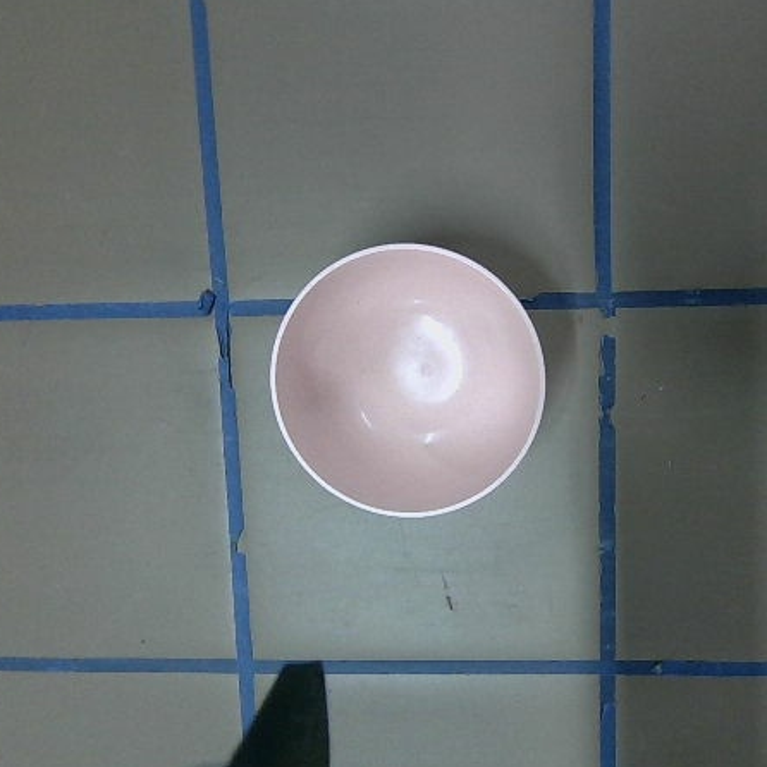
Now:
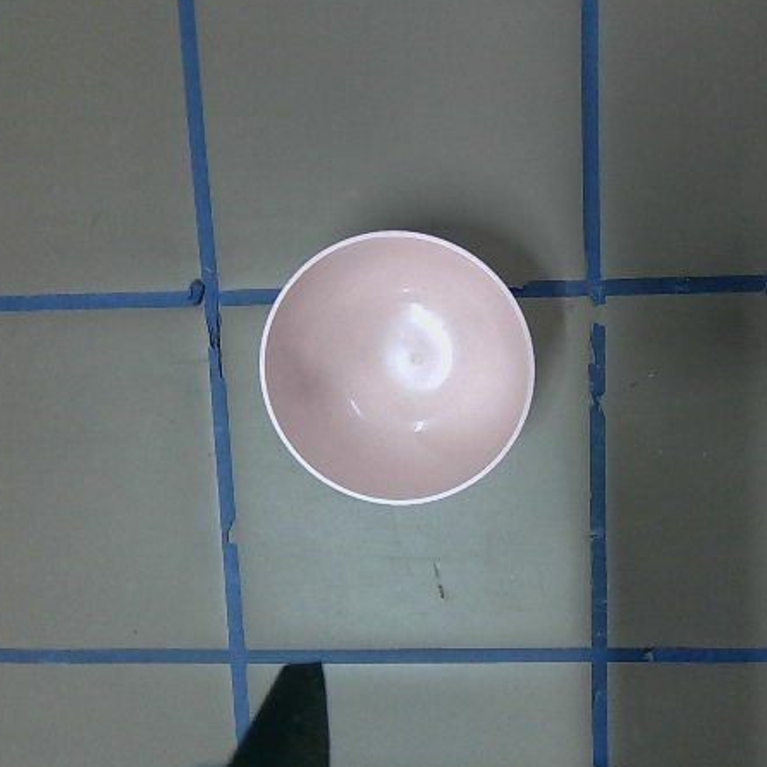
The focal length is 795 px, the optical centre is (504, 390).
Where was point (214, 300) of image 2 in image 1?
[224, 310]
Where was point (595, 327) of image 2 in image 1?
[606, 340]
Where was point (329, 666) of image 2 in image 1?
[336, 676]
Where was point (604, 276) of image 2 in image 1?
[614, 288]
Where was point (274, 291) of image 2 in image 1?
[285, 302]
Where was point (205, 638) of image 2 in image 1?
[213, 648]
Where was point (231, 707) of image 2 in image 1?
[238, 717]
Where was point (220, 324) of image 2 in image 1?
[231, 334]
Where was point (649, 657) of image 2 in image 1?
[657, 670]
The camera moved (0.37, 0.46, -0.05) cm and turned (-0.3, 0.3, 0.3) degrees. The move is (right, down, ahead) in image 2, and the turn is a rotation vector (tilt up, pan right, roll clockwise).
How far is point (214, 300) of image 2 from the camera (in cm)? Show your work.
In image 1: (224, 310)
Lens distortion: small
Without the rotation = (224, 310) rotated by (0.3, -0.3, -0.3) degrees = (219, 307)
Parallax in y = 307 − 300 = 7 px, too small to triangulate
Estimated depth ≈ 49.7 cm
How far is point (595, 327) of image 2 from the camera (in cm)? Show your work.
In image 1: (606, 340)
Lens distortion: small
Without the rotation = (606, 340) rotated by (0.3, -0.3, -0.3) degrees = (602, 335)
Parallax in y = 335 − 327 = 8 px, too small to triangulate
Estimated depth ≈ 48.9 cm
